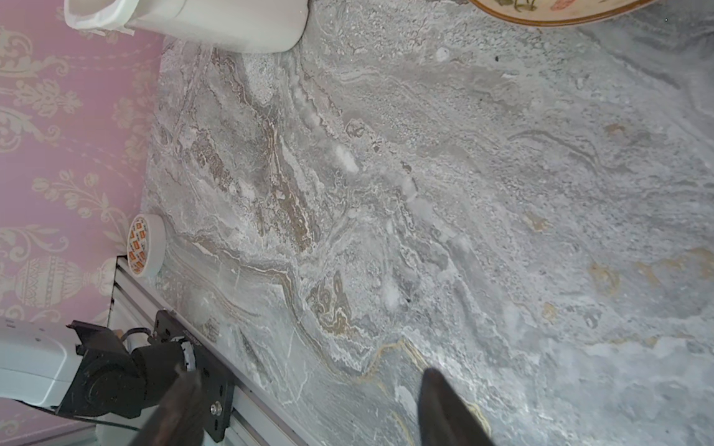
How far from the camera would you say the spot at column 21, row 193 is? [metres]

0.604

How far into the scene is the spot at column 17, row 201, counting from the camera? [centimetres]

60.1

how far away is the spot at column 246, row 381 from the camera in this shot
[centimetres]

46.0

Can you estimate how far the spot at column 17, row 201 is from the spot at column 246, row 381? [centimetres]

47.8

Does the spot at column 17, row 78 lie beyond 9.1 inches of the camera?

yes

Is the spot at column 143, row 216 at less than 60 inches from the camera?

yes

